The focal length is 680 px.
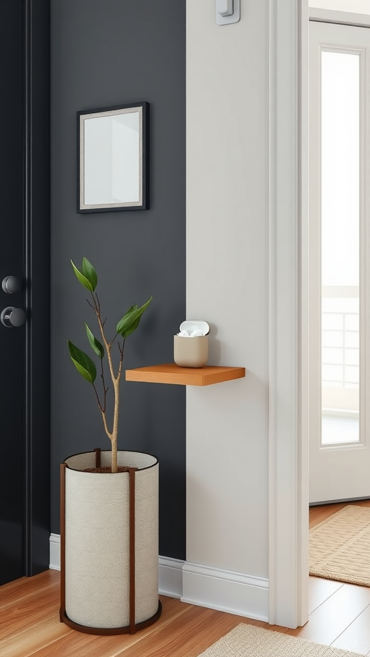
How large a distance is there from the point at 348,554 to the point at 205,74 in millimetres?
1807

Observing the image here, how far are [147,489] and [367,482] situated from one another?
1.58 metres

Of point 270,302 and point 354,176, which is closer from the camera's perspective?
point 270,302

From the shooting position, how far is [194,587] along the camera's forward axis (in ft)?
7.16

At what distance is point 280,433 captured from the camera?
6.65ft

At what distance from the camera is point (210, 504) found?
85.7 inches

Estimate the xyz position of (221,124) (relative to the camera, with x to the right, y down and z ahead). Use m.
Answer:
(0.12, -0.64, 2.12)

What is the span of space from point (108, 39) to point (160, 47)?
0.22 metres

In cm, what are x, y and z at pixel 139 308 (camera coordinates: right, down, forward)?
(-14, -6, 211)

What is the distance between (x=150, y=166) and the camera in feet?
7.45

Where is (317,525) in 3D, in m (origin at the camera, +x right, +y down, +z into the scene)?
(0.57, 0.84, 2.89)

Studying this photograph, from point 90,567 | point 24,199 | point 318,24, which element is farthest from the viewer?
point 318,24

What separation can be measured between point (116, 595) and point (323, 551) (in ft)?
3.16

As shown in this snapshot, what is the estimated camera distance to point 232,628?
2.00m

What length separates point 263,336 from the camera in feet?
6.79

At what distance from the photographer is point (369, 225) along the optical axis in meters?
3.17

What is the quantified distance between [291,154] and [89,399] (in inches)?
43.0

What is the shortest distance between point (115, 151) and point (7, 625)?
1560 mm

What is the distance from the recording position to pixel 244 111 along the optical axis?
6.84 ft

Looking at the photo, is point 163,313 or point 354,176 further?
point 354,176

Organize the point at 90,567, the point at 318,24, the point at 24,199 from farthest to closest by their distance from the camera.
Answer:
the point at 318,24 → the point at 24,199 → the point at 90,567

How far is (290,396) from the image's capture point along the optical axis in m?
2.01

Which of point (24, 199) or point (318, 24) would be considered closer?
point (24, 199)
